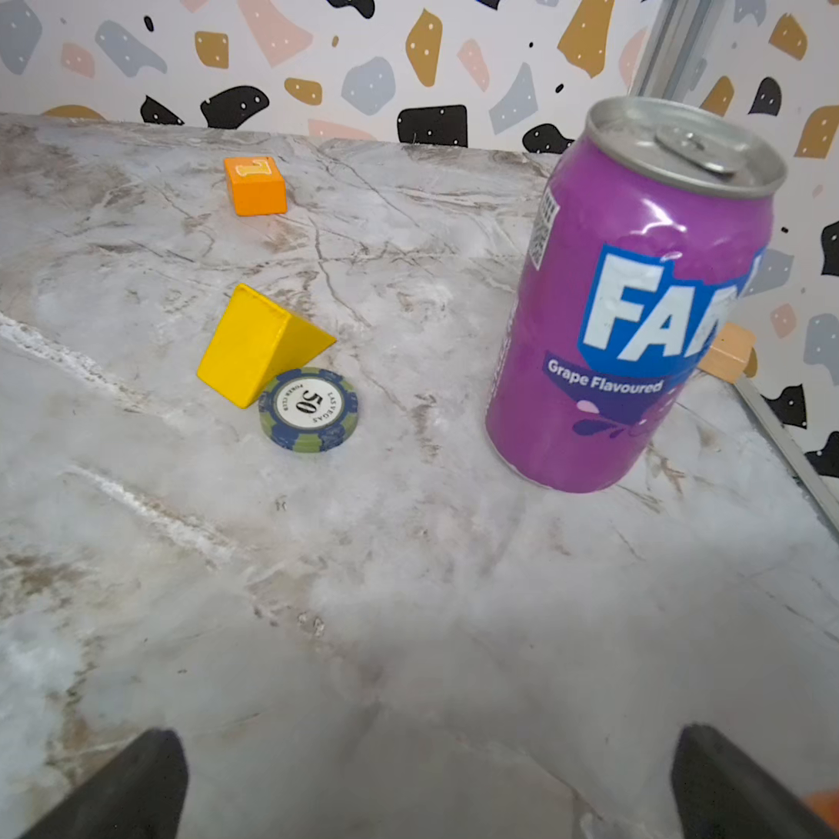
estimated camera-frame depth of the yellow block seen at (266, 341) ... 21.0 centimeters
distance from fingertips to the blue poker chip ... 14.8 centimeters
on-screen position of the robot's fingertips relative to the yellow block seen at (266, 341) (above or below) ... below
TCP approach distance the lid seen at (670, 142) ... 9.5 centimeters
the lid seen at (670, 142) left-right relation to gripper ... right
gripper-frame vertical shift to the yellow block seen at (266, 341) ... up by 3.4 centimeters
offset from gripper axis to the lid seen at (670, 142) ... right by 6.2 centimeters, up by 9.6 centimeters
